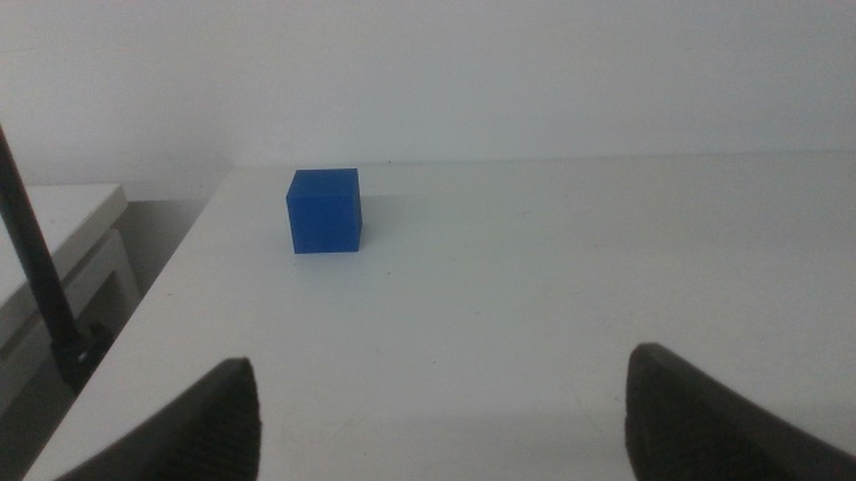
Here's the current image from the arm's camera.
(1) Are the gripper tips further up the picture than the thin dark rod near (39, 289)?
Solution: No
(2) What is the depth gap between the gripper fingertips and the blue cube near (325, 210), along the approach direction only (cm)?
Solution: 35 centimetres
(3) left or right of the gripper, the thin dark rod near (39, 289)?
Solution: Left
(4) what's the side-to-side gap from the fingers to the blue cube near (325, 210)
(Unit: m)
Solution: Left: 0.08 metres
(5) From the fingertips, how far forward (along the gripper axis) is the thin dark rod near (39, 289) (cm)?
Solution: 31 centimetres
